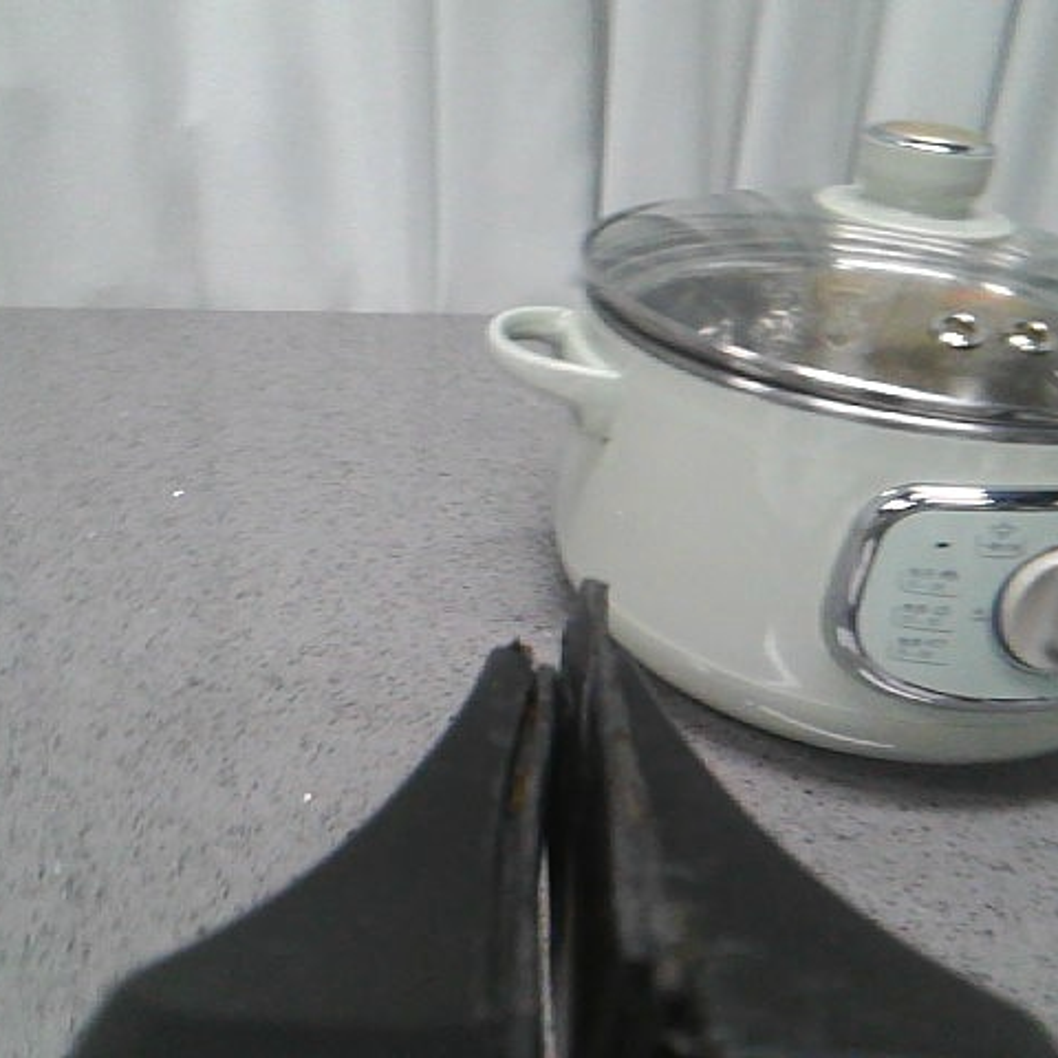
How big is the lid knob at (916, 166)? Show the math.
True size ≈ 4.4 cm
Opposite edges: (857, 157), (985, 178)
Size in the image = sqrt((985 - 857)^2 + (178 - 157)^2) = 130 px
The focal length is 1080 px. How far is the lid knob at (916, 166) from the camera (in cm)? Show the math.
Depth = focal length * true size / size in the image = 1080 * 4.4 / 130 = 36.6 cm
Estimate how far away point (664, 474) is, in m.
0.350
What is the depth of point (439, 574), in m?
0.467
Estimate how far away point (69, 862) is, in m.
0.313
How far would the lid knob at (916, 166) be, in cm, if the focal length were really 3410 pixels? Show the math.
Depth = focal length * true size / size in the image = 3410 * 4.4 / 130 = 115.4 cm
